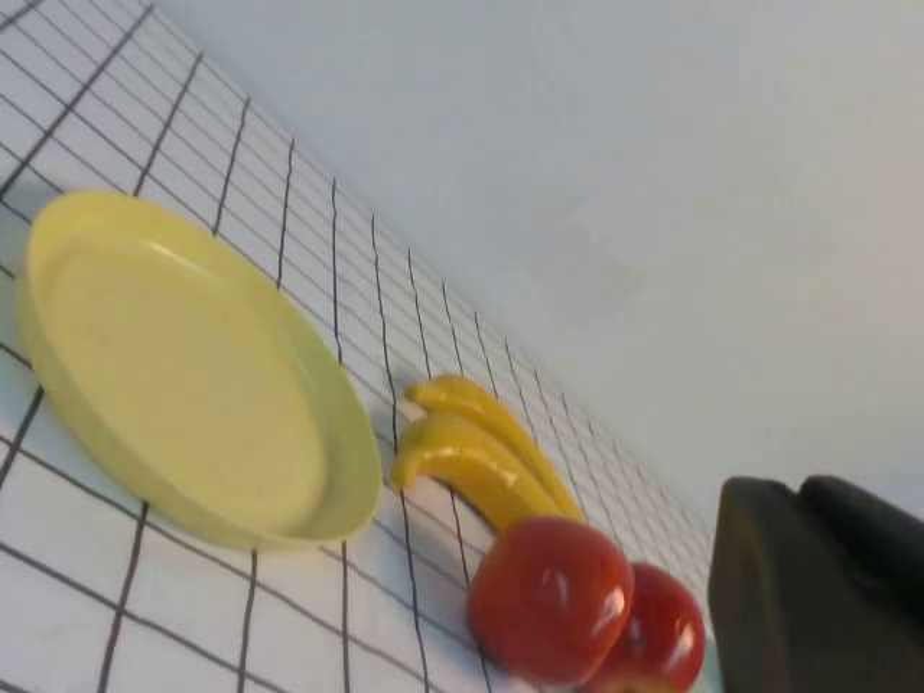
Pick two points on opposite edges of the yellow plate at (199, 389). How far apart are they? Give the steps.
Actual size ≈ 17.1 cm
Edges: (41, 214), (336, 539)
Apparent size = sqrt((336 - 41)^2 + (539 - 214)^2) = 439 px
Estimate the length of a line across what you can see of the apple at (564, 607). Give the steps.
Actual size ≈ 7.0 cm
Edges: (481, 562), (617, 636)
Apparent size = sqrt((617 - 481)^2 + (636 - 562)^2) = 155 px
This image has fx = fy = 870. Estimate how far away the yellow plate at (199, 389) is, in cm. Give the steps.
Depth = focal length * actual size / apparent size = 870 * 17.1 / 439 = 33.9 cm
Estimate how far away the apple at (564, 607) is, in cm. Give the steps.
Depth = focal length * actual size / apparent size = 870 * 7.0 / 155 = 39.3 cm
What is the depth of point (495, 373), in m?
0.75
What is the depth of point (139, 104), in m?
0.53
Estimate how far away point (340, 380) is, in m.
0.45
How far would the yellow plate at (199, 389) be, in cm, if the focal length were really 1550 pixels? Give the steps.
Depth = focal length * actual size / apparent size = 1550 * 17.1 / 439 = 60.4 cm
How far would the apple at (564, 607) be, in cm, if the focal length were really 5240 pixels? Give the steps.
Depth = focal length * actual size / apparent size = 5240 * 7.0 / 155 = 236.6 cm
